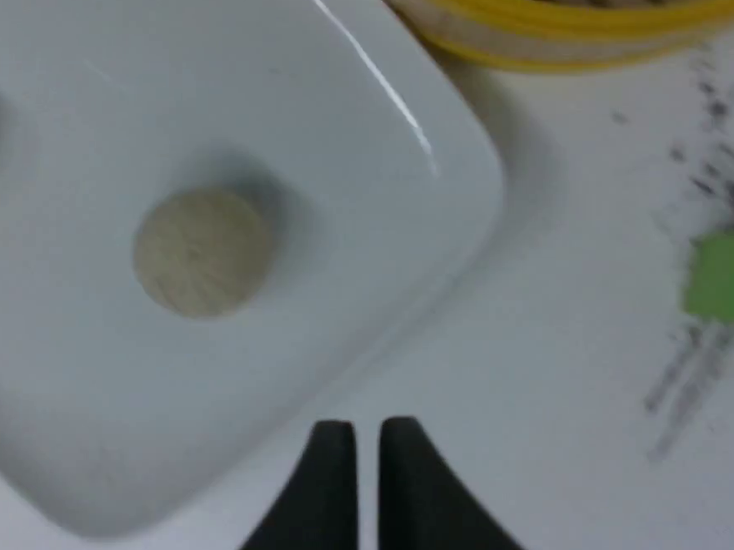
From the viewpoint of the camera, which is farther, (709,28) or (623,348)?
(623,348)

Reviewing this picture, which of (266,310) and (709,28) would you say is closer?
(709,28)

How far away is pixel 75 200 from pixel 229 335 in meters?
0.08

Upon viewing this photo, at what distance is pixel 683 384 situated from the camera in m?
0.31

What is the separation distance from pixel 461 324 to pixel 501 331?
0.054 ft

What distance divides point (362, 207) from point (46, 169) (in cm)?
13.0

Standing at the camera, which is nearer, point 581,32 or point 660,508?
point 581,32

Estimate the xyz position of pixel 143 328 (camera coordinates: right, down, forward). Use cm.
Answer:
(-9.2, 2.2, 30.7)

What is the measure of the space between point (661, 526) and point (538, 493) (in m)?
0.05

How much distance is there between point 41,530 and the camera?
0.31 meters

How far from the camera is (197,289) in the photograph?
27.1cm

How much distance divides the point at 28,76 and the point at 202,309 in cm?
12.3

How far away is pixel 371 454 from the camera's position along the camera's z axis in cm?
31.1

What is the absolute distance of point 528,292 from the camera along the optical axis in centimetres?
30.7

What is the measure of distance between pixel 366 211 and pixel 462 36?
75 millimetres

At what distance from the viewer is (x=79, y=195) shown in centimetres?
30.4

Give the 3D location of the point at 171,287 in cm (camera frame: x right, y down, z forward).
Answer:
(-7.0, 0.5, 26.9)

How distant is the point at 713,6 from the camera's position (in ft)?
0.77

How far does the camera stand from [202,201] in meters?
0.28

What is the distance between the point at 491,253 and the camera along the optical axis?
1.005 feet

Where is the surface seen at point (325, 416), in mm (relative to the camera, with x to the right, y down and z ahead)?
(-17, 58, 310)
